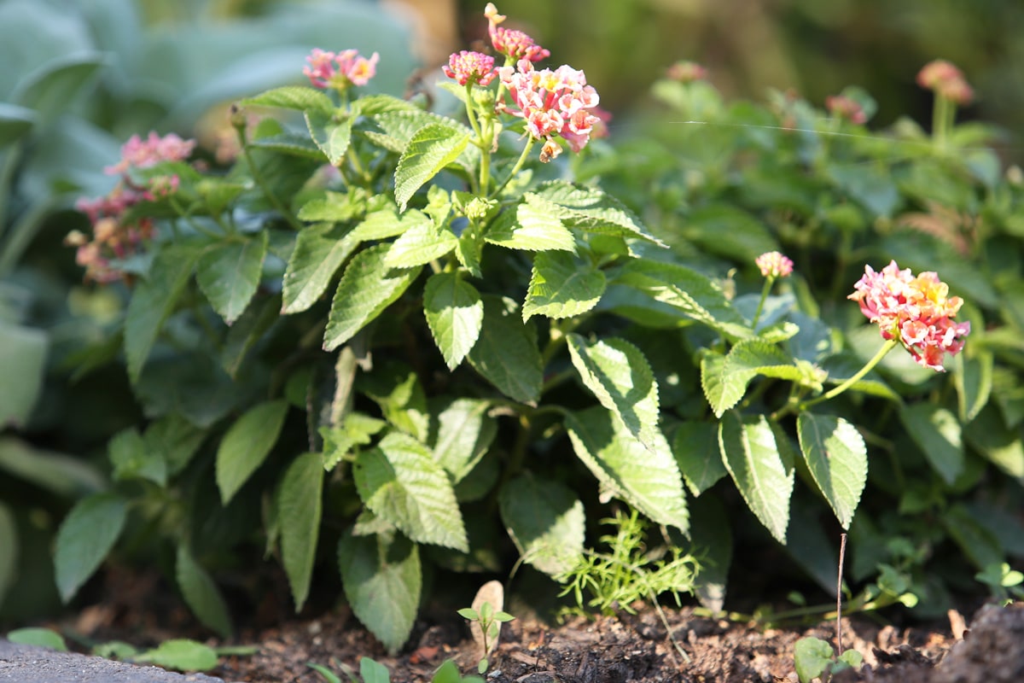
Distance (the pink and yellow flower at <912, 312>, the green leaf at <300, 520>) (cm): 25
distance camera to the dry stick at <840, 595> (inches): 22
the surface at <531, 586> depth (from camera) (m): 0.60
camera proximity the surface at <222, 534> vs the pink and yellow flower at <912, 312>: pink and yellow flower at <912, 312>
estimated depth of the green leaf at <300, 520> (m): 0.59
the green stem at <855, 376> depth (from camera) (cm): 55
